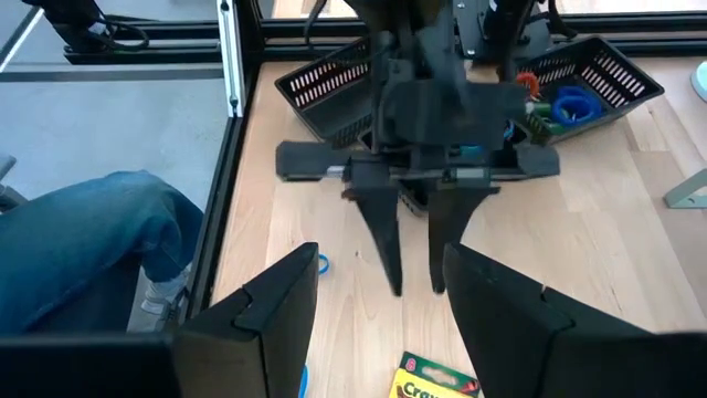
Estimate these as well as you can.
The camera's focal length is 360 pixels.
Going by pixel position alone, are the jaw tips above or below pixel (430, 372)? Above.
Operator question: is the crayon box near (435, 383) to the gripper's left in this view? No.
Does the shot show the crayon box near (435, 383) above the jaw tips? No.
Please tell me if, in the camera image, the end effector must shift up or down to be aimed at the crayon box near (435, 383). Down.
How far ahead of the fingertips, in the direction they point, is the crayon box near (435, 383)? 5.5 inches.
